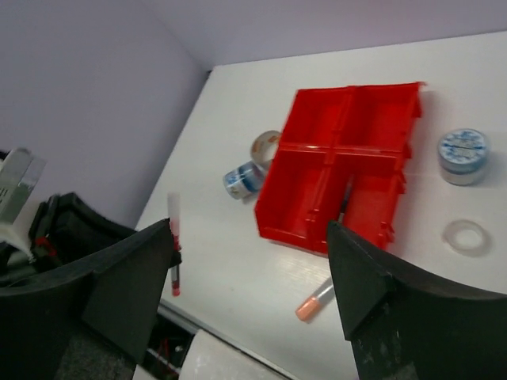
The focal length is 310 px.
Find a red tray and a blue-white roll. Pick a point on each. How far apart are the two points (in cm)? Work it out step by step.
Red tray: at (344, 132), depth ≈ 57.1 cm
Blue-white roll: at (463, 148), depth ≈ 45.2 cm
Difference across the image ≈ 15.1 cm
Depth difference = 57.1 - 45.2 = 11.9 cm
Distance = √(difference across the image² + depth difference²) = √(15.1² + 11.9²) = 19.2 cm
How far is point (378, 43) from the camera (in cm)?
69.9
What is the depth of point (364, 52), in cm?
71.6
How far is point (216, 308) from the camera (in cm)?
63.2
